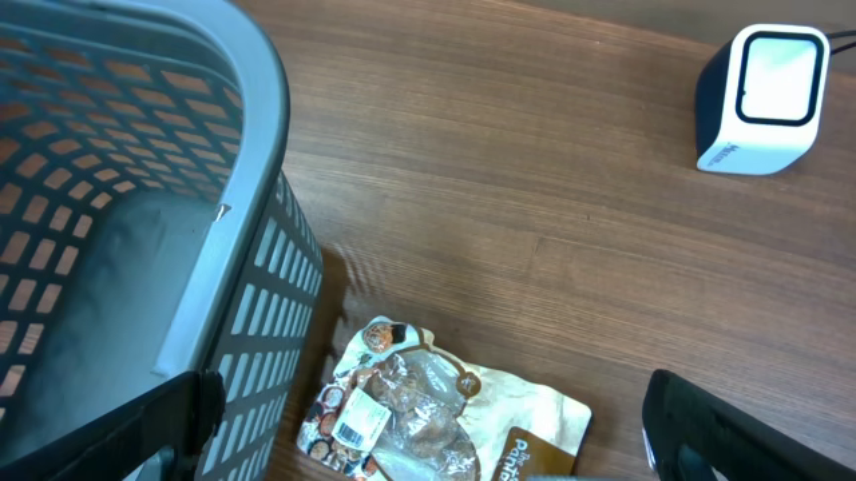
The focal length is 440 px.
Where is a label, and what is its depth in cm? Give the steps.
Location: (364, 416)
Edge pixels: (349, 446), (372, 400)
Size in the image = sqrt((372 - 349)^2 + (446 - 400)^2) = 51 px
Real size: about 4.6 cm
Depth = focal length * real size / size in the image = 440 * 4.6 / 51 = 39.7 cm
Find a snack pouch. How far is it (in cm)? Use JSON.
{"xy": [423, 416], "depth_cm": 38.1}
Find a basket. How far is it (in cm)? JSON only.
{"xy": [162, 253], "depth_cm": 42.6}
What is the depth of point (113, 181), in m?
0.404
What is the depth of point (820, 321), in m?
0.419
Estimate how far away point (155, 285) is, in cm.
41.9
